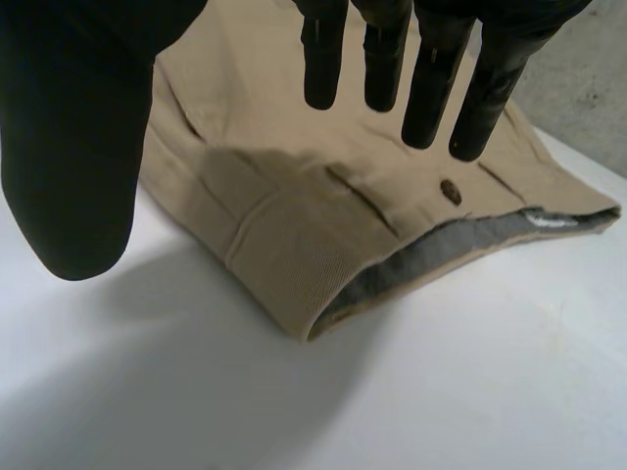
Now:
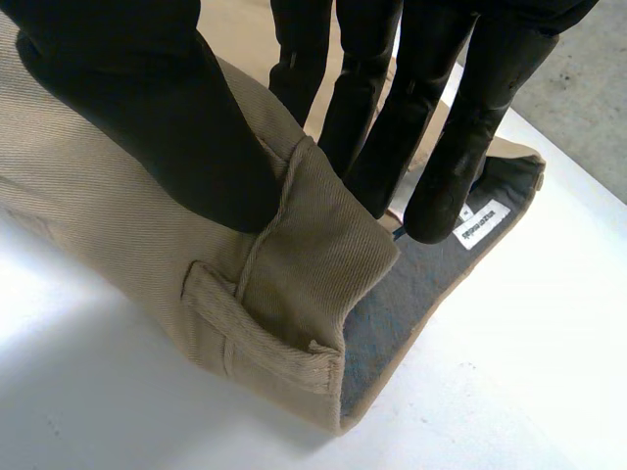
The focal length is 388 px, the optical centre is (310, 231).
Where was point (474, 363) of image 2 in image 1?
out of view
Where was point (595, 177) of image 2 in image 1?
out of view
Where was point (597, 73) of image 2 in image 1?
[624, 89]
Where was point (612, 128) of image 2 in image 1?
out of view
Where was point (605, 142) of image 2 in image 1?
out of view
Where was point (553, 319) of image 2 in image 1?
out of view
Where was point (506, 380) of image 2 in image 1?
out of view
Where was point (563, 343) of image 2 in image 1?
out of view
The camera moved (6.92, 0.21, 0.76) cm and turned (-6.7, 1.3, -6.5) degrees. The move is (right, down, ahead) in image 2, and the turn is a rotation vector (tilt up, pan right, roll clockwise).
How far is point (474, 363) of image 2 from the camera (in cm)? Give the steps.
Match in image 1: out of view, so can't triangulate
Estimated depth ≈ 19.7 cm
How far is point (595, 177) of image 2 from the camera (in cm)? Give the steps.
Match in image 1: out of view, so can't triangulate
Estimated depth ≈ 59.2 cm
